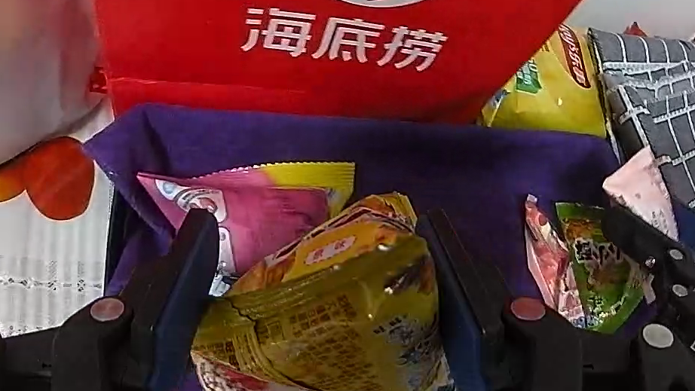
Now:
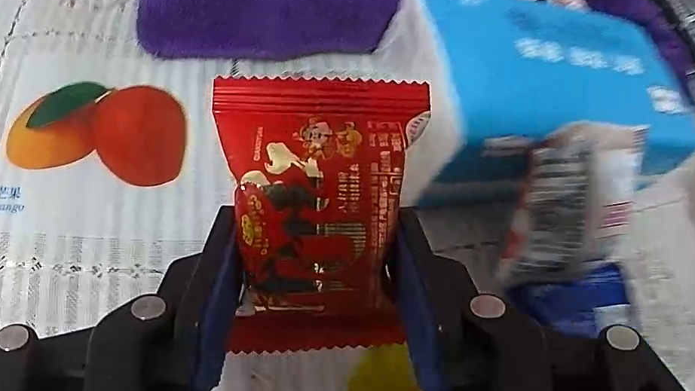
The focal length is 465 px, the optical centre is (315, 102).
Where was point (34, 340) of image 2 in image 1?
on the gripper
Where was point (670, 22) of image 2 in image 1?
hidden
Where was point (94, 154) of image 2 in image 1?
out of view
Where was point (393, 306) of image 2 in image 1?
on the gripper
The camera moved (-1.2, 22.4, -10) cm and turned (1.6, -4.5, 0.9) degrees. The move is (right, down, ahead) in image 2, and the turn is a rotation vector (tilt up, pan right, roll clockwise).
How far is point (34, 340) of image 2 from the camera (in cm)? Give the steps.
In image 1: it moves with the camera, so can't triangulate
Estimated depth ≈ 6.3 cm
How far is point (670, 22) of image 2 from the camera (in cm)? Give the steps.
In image 1: hidden, so can't triangulate
Estimated depth ≈ 30.9 cm
